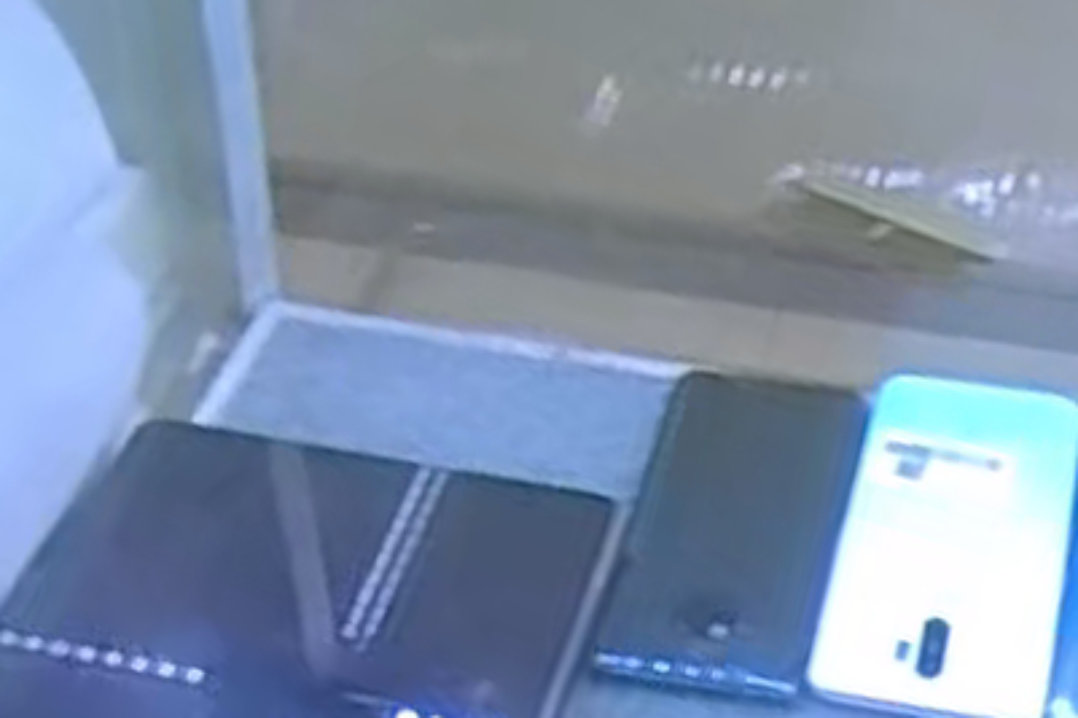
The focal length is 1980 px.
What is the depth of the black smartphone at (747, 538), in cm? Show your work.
Opposite edges: (768, 377), (691, 692)
Physical size across the line of sight: about 11.1 cm
Size in the image = sqrt((768 - 691)^2 + (692 - 377)^2) = 324 px
Depth = focal length * physical size / size in the image = 1980 * 11.1 / 324 = 67.8 cm
